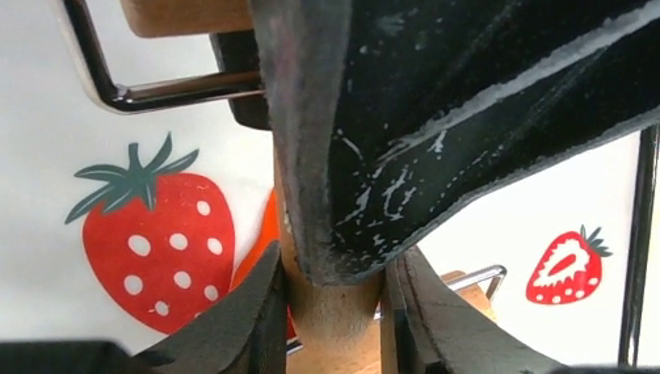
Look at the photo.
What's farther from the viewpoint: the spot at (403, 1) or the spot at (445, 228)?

the spot at (445, 228)

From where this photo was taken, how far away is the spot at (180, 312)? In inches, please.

roughly 7.3 inches

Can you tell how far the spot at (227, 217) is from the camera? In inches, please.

roughly 7.5 inches

